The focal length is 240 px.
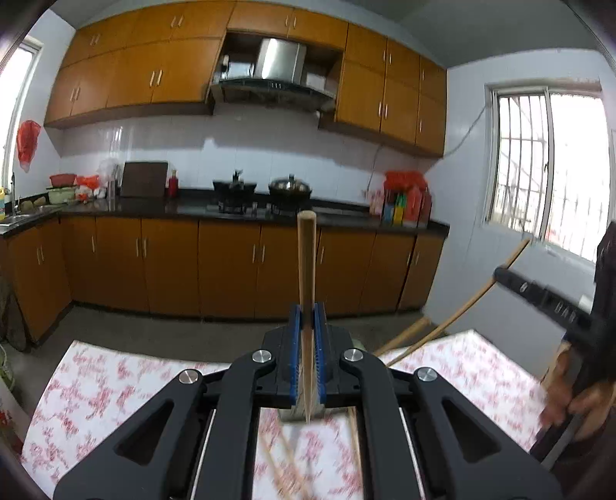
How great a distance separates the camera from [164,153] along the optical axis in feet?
5.062

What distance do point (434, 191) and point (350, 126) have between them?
3.381 feet

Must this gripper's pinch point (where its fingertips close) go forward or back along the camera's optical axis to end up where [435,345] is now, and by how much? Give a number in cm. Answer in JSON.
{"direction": "forward", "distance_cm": 47.2}

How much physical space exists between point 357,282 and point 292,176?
0.898 meters

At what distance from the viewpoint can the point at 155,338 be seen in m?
1.204

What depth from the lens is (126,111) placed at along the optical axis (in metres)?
1.150

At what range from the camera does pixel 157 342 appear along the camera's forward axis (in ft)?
3.885

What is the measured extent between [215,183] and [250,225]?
415 mm

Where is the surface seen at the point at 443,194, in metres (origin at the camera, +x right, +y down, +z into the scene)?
(1.238, -0.507, 1.867)

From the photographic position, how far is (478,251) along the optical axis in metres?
1.506

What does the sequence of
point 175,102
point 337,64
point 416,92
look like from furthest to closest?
point 416,92
point 337,64
point 175,102

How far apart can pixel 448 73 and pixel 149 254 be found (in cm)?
298.2

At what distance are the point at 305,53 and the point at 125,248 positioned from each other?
1842 mm

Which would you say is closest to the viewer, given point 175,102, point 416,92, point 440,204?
point 175,102

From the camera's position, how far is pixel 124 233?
1142 millimetres

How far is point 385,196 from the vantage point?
207.8 cm

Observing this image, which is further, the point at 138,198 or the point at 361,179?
the point at 361,179

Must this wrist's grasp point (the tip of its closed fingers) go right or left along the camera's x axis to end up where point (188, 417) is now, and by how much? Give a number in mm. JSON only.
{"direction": "left", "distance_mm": 34}

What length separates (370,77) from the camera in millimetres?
1437

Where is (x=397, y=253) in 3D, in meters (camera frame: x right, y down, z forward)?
(0.694, 0.024, 1.729)

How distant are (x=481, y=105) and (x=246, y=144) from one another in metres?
2.020

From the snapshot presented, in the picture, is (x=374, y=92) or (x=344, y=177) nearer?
(x=374, y=92)

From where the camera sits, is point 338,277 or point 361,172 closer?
point 338,277

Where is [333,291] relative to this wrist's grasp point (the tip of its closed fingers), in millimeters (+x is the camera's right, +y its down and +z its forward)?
(189, 261, 1549)

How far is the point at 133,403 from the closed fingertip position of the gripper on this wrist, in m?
0.416

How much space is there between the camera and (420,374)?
6.6cm

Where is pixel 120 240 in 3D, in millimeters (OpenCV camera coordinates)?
(-1163, -57, 1146)
